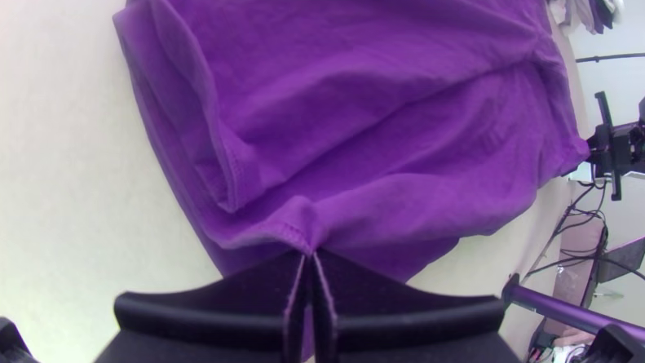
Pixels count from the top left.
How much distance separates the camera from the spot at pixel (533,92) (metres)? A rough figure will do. 0.27 m
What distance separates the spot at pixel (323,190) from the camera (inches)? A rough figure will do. 7 in
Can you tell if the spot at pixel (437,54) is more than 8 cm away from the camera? Yes
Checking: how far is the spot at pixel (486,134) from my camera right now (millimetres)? 231 mm
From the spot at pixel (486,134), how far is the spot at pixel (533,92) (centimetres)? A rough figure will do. 14 cm
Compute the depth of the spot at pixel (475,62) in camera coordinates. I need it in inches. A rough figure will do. 8 in
